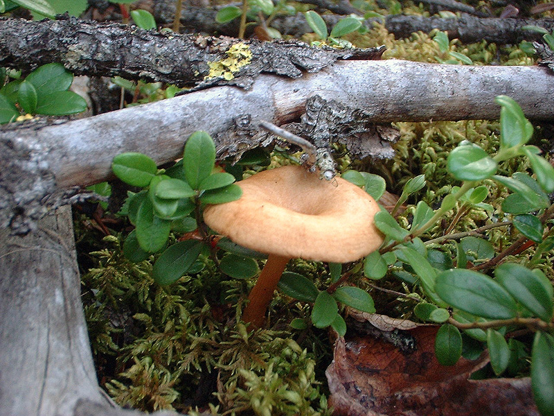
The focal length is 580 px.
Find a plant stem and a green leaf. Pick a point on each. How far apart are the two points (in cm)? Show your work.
Plant stem: at (468, 232), depth ≈ 17.6 cm
Green leaf: at (475, 294), depth ≈ 13.0 cm
Difference across the image ≈ 1.8 cm
Depth difference = 17.6 - 13.0 = 4.6 cm
Straight-line distance = √(difference across the image² + depth difference²) = √(1.8² + 4.6²) = 4.9 cm
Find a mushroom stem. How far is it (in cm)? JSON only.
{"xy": [264, 290], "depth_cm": 16.9}
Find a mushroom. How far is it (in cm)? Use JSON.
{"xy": [295, 225], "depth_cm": 13.5}
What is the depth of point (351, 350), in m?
0.17
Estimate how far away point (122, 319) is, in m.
0.18
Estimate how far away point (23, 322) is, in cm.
13.8
